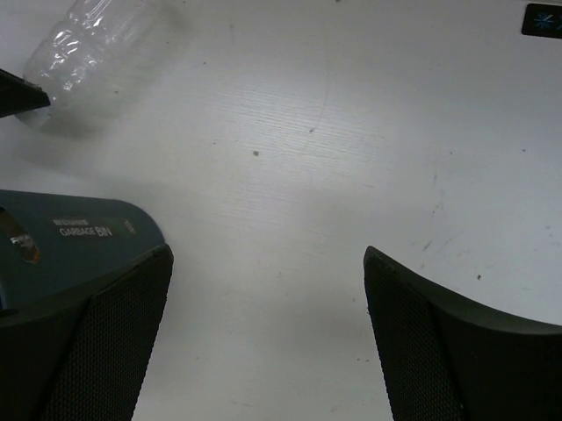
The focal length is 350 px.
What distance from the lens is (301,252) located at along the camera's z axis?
0.429 m

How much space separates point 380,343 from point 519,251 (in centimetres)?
35.9

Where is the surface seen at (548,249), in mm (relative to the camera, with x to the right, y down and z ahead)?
(304, 39, 387)

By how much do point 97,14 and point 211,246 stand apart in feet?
1.054

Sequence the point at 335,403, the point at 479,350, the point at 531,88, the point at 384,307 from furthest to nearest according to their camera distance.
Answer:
the point at 335,403, the point at 531,88, the point at 384,307, the point at 479,350

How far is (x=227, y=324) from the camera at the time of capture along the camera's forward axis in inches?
17.62

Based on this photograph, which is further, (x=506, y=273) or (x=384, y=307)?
(x=506, y=273)

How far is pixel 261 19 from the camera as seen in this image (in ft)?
1.385

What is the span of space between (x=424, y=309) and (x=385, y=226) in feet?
1.114

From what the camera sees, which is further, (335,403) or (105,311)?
(335,403)

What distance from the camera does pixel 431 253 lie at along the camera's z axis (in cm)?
40.6

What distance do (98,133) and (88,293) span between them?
43.8cm

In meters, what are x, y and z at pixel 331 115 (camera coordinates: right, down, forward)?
(0.061, -0.121, 0.415)

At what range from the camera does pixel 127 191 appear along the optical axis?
459 mm

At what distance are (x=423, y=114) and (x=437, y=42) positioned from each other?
0.084 meters

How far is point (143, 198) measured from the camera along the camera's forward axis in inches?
17.97

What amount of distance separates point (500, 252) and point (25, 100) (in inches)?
21.64

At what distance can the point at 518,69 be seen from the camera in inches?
15.07

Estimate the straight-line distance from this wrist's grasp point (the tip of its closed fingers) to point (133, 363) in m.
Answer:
0.065

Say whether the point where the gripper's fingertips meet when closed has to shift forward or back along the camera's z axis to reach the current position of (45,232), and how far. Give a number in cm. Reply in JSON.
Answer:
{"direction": "forward", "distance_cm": 11.5}

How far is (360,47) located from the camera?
1.334 feet

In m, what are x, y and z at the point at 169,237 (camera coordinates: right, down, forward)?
(-0.148, 0.028, 0.454)

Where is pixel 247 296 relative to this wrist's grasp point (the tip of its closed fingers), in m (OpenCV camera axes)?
(-0.037, 0.087, 0.292)

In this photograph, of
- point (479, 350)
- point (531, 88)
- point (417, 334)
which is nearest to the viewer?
point (479, 350)

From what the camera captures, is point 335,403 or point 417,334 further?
point 335,403

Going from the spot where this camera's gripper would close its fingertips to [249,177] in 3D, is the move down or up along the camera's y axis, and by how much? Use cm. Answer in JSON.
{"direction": "up", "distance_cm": 6.5}

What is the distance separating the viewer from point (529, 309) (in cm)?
39.3
